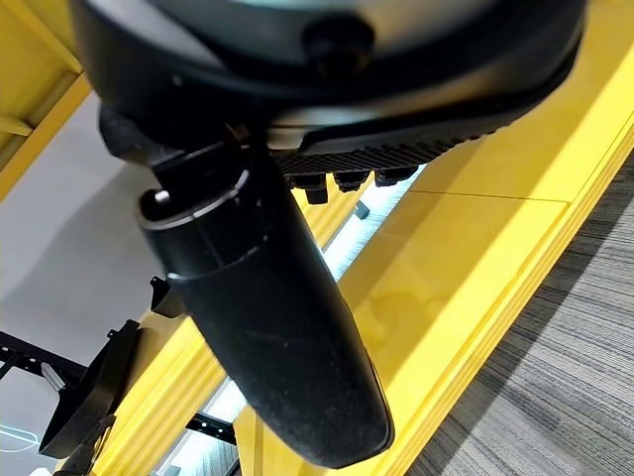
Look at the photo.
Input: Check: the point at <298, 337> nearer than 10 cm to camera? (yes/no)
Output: yes
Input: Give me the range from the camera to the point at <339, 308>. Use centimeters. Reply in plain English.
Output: Roughly 7.0 cm.
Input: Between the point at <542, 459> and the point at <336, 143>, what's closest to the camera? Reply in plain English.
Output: The point at <336, 143> is in front.
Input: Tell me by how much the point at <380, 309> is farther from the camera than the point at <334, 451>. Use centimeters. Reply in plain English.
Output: Around 57.6 cm deeper.
